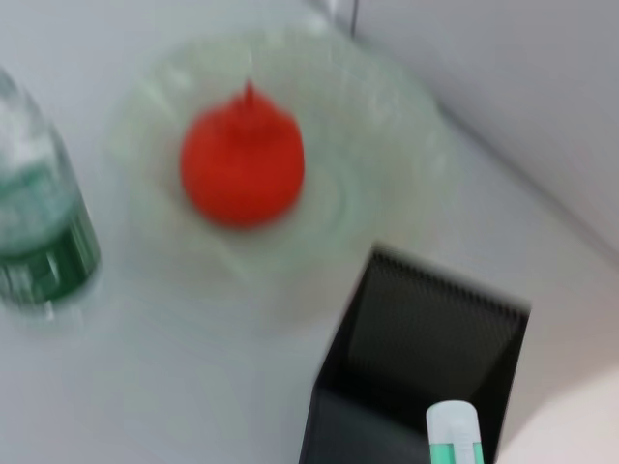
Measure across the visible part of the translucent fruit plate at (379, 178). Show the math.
True span ≈ 25.7 cm
Edge pixels: (126, 179), (440, 121)
Apparent span = √((440 − 126)² + (179 − 121)²) = 319 px
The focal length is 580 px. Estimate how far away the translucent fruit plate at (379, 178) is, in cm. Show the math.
Distance = focal length × true span ÷ apparent span = 580 × 25.7 ÷ 319 = 46.7 cm
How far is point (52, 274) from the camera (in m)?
0.30
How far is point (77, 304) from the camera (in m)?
0.38
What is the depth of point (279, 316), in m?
0.39
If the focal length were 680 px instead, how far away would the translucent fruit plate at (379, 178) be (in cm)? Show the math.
Distance = focal length × true span ÷ apparent span = 680 × 25.7 ÷ 319 = 54.8 cm
